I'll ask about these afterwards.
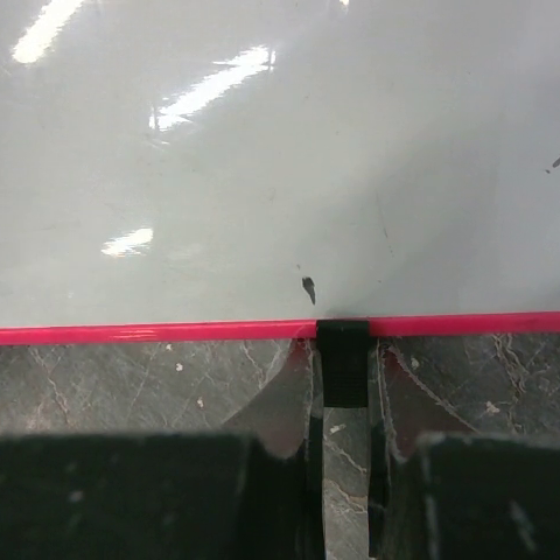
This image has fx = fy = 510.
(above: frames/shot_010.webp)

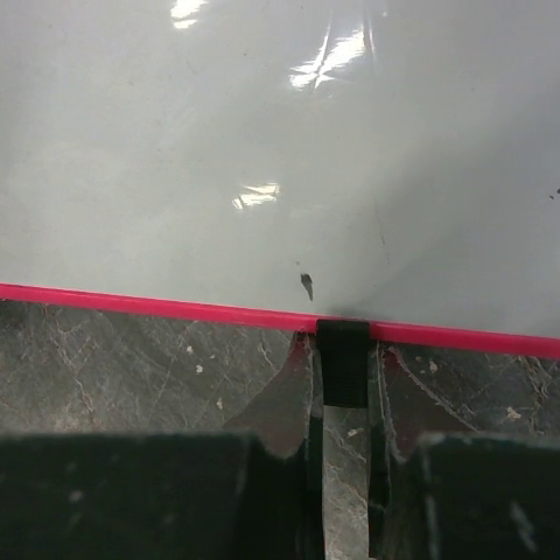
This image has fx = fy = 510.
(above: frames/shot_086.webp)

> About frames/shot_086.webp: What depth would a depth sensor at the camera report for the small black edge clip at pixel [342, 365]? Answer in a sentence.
The small black edge clip at pixel [342, 365] appears at a camera distance of 4.3in.
